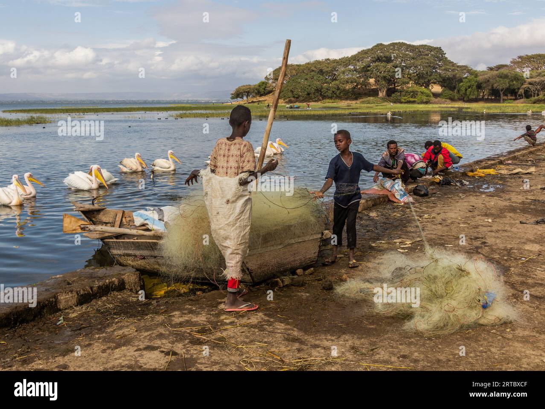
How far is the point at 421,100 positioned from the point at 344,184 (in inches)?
3102

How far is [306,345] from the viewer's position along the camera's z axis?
4.21 meters

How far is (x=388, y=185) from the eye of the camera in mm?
10950

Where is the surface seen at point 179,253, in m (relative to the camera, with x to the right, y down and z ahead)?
(-1.27, 0.67, 6.10)

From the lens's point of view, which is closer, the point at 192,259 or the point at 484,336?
the point at 484,336

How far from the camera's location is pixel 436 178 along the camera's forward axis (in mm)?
12676

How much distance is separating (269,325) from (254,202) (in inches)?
83.4

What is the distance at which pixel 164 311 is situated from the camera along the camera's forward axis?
5.24 m

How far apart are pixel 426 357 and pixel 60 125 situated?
4742 centimetres

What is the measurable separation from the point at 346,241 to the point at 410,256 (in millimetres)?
1294

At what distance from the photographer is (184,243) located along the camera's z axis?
6042mm

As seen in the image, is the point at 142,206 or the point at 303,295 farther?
the point at 142,206

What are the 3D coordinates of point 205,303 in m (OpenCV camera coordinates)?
(-0.81, 1.20, 5.41)

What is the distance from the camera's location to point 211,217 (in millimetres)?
5017

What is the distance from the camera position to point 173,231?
6.15 metres

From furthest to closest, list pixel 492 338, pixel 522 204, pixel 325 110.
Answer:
pixel 325 110, pixel 522 204, pixel 492 338

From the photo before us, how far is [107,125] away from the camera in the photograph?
46.8 metres

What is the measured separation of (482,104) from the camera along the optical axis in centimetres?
7283

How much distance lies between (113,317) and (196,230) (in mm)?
1513

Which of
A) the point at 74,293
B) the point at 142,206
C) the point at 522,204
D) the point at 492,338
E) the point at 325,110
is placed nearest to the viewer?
the point at 492,338

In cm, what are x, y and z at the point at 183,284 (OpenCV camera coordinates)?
(-132, 118, 667)

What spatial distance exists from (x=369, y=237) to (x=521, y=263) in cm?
248

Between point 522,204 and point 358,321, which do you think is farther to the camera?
point 522,204
